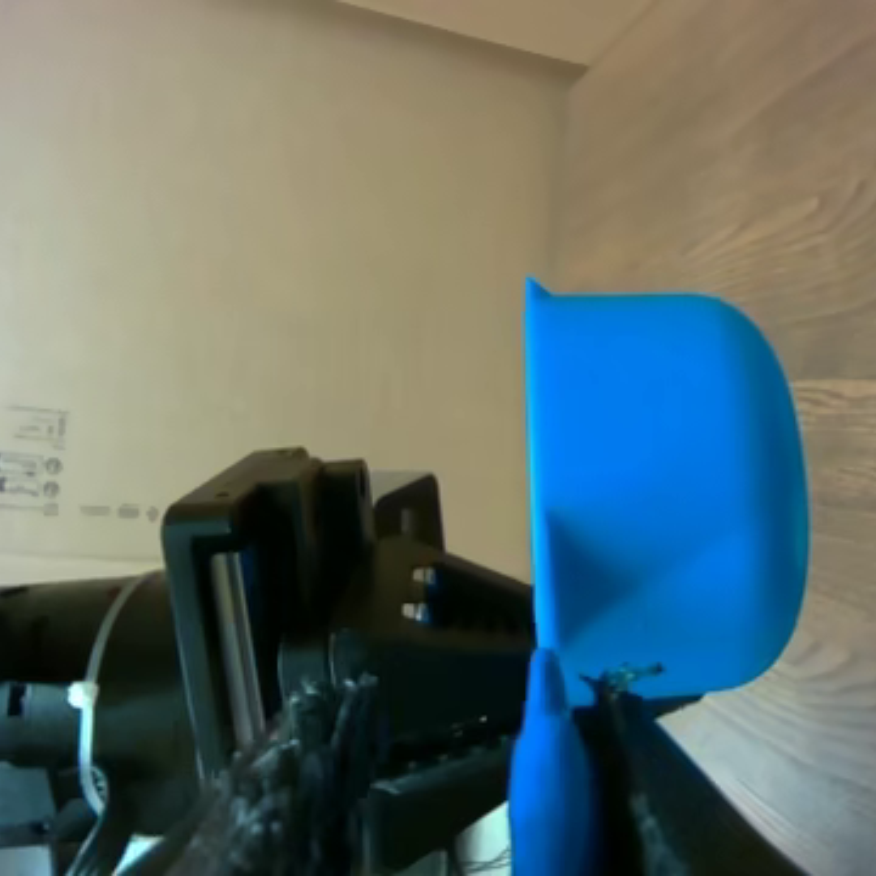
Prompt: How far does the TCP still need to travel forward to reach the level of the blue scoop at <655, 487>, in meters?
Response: 0.039 m

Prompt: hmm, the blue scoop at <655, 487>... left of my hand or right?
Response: Right

